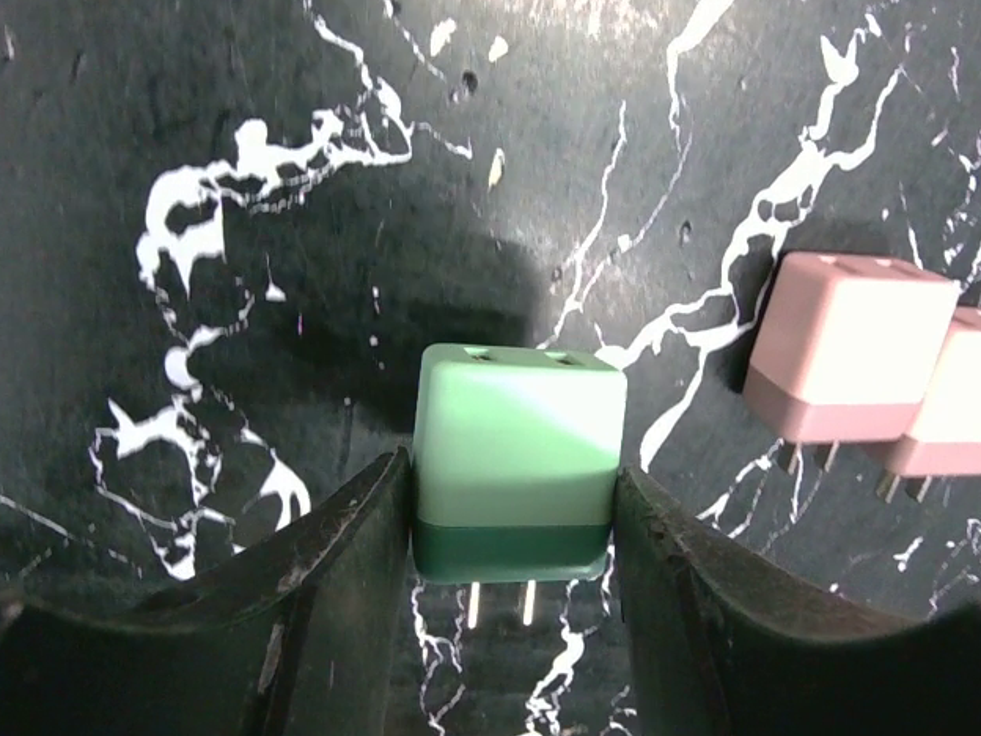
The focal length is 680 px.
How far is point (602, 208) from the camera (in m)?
0.161
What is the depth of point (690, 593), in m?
0.076
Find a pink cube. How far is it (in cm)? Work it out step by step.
Location: (849, 340)
Endpoints: (761, 322), (928, 379)
Span in pixels = √((928 - 761)² + (379 - 322)²) = 176 px
Actual span ≈ 4.5 cm
Depth = focal length × actual span / span in pixels = 680 × 4.5 / 176 = 17.4 cm
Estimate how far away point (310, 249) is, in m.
0.149
